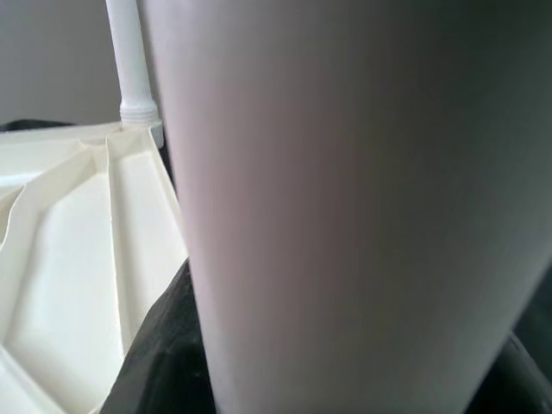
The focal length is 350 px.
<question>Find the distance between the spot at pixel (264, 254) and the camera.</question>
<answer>About 5.1 centimeters from the camera.</answer>
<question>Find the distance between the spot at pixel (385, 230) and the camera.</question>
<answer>About 4.7 centimeters from the camera.</answer>
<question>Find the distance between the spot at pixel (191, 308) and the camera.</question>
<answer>About 6.5 centimeters from the camera.</answer>
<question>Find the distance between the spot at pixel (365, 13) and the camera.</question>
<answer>About 3.7 centimeters from the camera.</answer>
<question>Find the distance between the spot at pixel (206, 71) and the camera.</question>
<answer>About 4.5 centimeters from the camera.</answer>
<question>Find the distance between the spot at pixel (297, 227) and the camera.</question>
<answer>About 4.9 centimeters from the camera.</answer>
